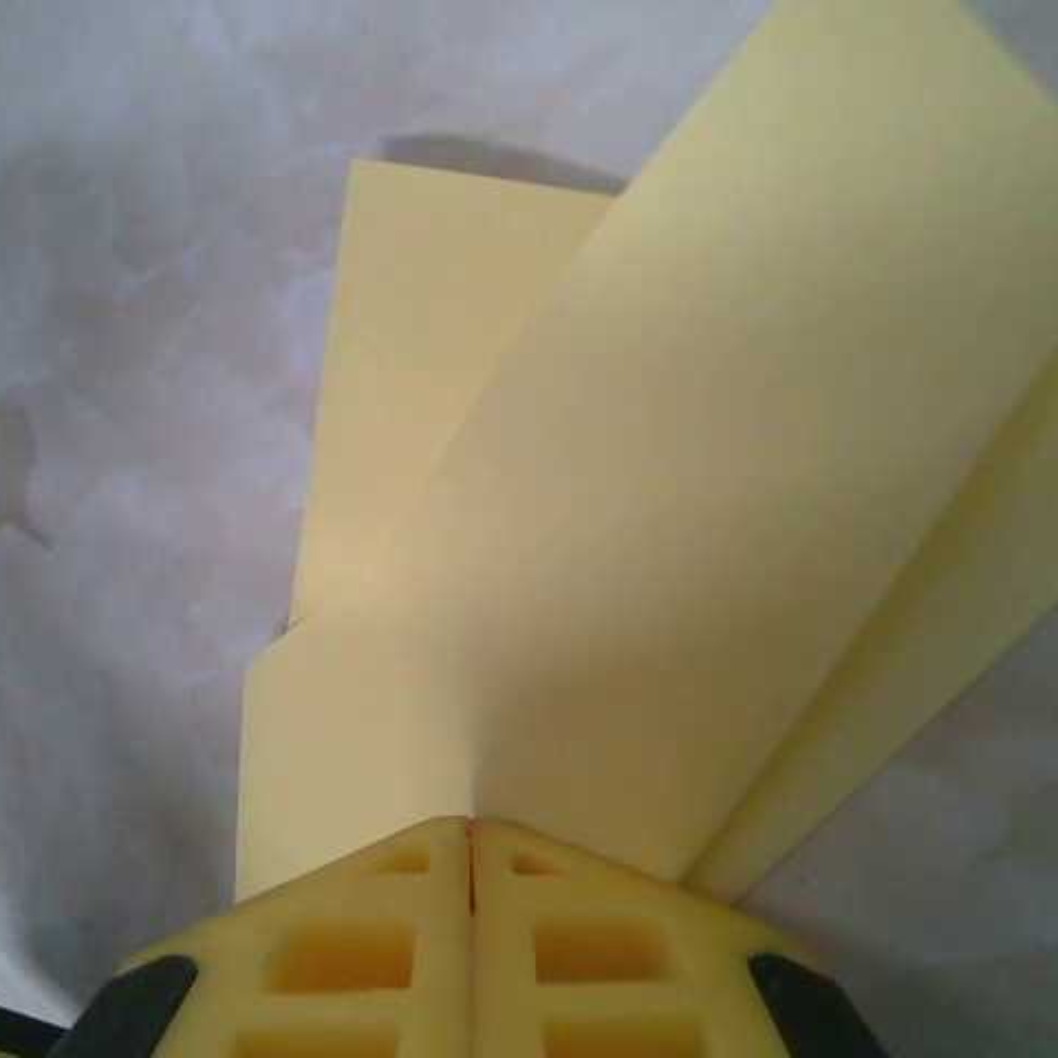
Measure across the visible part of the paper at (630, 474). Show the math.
True span ≈ 4.0 cm
Endpoints: (497, 371), (846, 641)
Apparent span = √((846 - 497)² + (641 - 371)²) = 441 px
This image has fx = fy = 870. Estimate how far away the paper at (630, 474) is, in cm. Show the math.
Distance = focal length · true span / apparent span = 870 · 4.0 / 441 = 7.9 cm
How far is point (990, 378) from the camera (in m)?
0.060
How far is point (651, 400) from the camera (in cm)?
7.6
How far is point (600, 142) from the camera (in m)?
0.077
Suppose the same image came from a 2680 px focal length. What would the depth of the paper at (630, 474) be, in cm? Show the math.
Distance = focal length · true span / apparent span = 2680 · 4.0 / 441 = 24.3 cm
